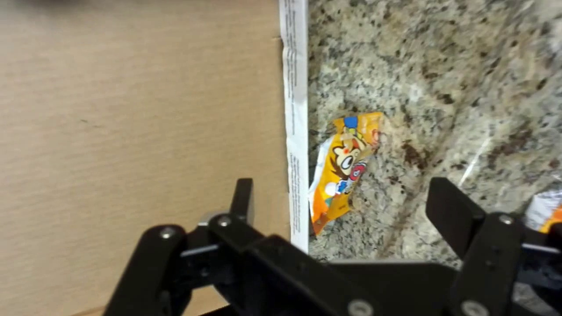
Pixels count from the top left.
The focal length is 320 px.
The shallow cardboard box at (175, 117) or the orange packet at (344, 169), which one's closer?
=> shallow cardboard box
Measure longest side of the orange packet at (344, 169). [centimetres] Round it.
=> 13
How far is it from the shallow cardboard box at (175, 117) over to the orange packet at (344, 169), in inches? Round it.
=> 6
